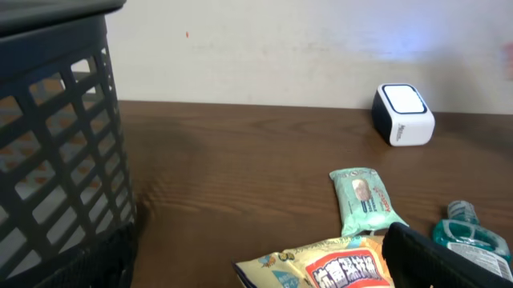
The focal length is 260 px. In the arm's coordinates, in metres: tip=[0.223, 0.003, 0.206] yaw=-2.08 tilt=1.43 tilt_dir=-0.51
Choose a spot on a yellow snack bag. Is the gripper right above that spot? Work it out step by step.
Yellow snack bag: pixel (337, 268)
Spot straight below the gripper: below the image
Offset right in the image ≈ 0.086 m
Offset up in the image ≈ 0.090 m
Image right, in the arm's axes = (cos(yaw), sin(yaw)) = (cos(-2.08), sin(-2.08)) = (-0.487, -0.873)
Image up, in the arm's axes = (-sin(yaw), cos(yaw)) = (0.873, -0.487)
Move = offset right × image right + offset up × image up = 0.086 × (-0.487, -0.873) + 0.090 × (0.873, -0.487) = (0.037, -0.119) m
Target = tip + move = (0.223, 0.003) + (0.037, -0.119) = (0.260, -0.116) m
Length of the move = √(0.037² + (-0.119)²) = 0.125 m
Lined up (within 0.02 m)? 0.125 ≥ 0.02, so no
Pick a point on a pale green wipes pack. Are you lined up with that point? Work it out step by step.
Pale green wipes pack: pixel (365, 196)
Spot straight below the gripper: below the image
Offset right in the image ≈ 0.152 m
Offset up in the image ≈ 0.198 m
Image right, in the arm's axes = (cos(yaw), sin(yaw)) = (cos(-2.08), sin(-2.08)) = (-0.487, -0.873)
Image up, in the arm's axes = (-sin(yaw), cos(yaw)) = (0.873, -0.487)
Move = offset right × image right + offset up × image up = 0.152 × (-0.487, -0.873) + 0.198 × (0.873, -0.487) = (0.099, -0.229) m
Target = tip + move = (0.223, 0.003) + (0.099, -0.229) = (0.322, -0.226) m
Length of the move = √(0.099² + (-0.229)²) = 0.249 m
Lined up (within 0.02 m)? 0.249 ≥ 0.02, so no
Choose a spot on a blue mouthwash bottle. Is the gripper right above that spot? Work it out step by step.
Blue mouthwash bottle: pixel (473, 236)
Spot straight below the gripper: below the image
Offset right in the image ≈ 0.265 m
Offset up in the image ≈ 0.138 m
Image right, in the arm's axes = (cos(yaw), sin(yaw)) = (cos(-2.08), sin(-2.08)) = (-0.487, -0.873)
Image up, in the arm's axes = (-sin(yaw), cos(yaw)) = (0.873, -0.487)
Move = offset right × image right + offset up × image up = 0.265 × (-0.487, -0.873) + 0.138 × (0.873, -0.487) = (-0.009, -0.299) m
Target = tip + move = (0.223, 0.003) + (-0.009, -0.299) = (0.214, -0.296) m
Length of the move = √((-0.009)² + (-0.299)²) = 0.299 m
Lined up (within 0.02 m)? 0.299 ≥ 0.02, so no
